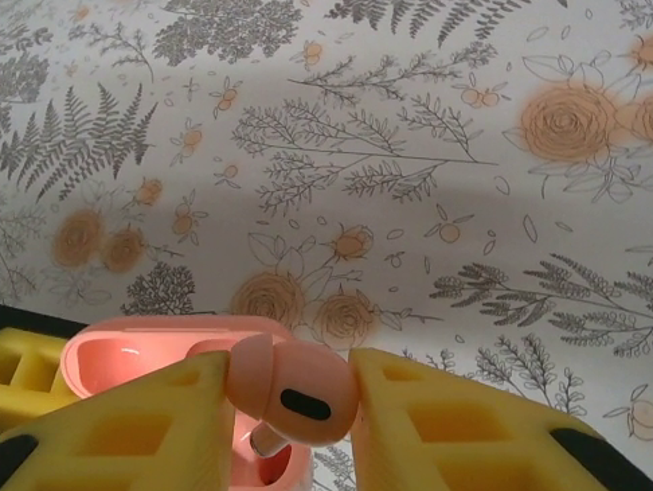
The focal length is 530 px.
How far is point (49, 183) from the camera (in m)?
0.375
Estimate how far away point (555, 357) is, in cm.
20.8
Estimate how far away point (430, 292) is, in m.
0.238
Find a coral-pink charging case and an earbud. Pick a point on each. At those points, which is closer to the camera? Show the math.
Coral-pink charging case: pixel (117, 350), depth ~ 12.9 cm
Earbud: pixel (294, 386), depth ~ 8.0 cm
Comparison: 8.0 < 12.9
Closer: earbud
